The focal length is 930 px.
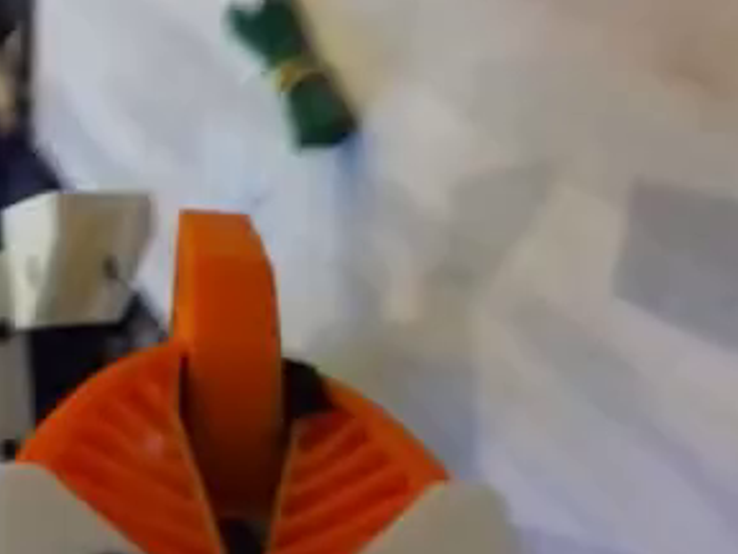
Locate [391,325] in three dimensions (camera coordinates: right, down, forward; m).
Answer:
(0.010, 0.023, 0.435)

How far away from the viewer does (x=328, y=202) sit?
470mm

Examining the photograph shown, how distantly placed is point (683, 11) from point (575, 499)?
0.168 meters

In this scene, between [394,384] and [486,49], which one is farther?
[394,384]

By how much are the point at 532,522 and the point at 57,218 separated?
0.218 meters

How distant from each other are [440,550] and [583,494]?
21.1 cm

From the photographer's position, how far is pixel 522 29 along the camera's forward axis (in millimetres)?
348

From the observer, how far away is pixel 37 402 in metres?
0.300

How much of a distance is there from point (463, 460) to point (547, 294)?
0.300ft

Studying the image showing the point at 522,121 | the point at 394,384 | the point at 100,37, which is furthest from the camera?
the point at 100,37

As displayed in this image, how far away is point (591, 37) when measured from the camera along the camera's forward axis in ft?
1.062

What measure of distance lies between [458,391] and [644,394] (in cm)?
9.7

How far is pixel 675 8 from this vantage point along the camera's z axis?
297 mm

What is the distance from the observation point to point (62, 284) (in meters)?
0.277

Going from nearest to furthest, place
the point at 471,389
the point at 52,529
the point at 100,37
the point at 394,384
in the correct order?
the point at 52,529
the point at 471,389
the point at 394,384
the point at 100,37

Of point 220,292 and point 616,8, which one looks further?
point 616,8

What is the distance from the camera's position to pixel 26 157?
969mm

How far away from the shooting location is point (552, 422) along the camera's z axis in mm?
355

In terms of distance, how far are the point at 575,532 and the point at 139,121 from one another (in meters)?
0.455

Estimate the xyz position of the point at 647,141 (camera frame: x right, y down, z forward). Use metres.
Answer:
(0.085, -0.042, 0.309)

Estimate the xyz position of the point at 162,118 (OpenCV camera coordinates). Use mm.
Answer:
(-143, -110, 640)

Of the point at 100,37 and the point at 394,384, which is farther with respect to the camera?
the point at 100,37

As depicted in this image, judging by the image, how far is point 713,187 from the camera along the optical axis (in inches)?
11.45
